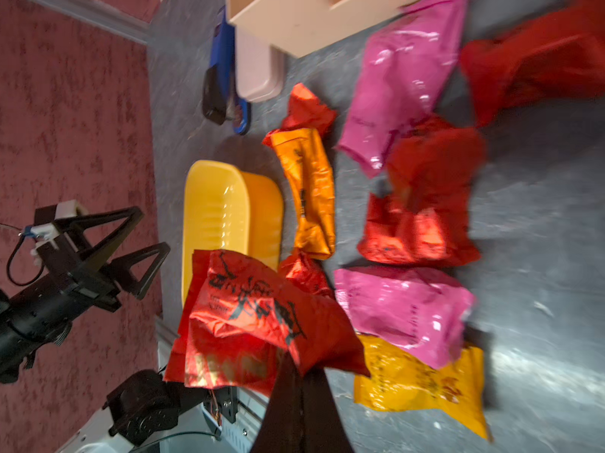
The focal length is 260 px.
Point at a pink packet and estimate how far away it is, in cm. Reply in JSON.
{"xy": [411, 305], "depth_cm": 17.7}
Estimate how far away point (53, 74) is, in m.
0.563
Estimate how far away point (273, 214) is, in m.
0.309
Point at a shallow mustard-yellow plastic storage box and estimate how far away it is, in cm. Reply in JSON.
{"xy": [234, 202], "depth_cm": 40.0}
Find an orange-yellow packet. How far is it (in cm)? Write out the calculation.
Location: (406, 385)
Endpoints: (354, 379), (481, 392)
Size in pixels = sqrt((481 - 354)**2 + (392 - 379)**2) = 128 px
Actual size ~ 9.7 cm
Distance = focal length * actual size / size in pixels = 260 * 9.7 / 128 = 19.7 cm
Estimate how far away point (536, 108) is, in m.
0.162
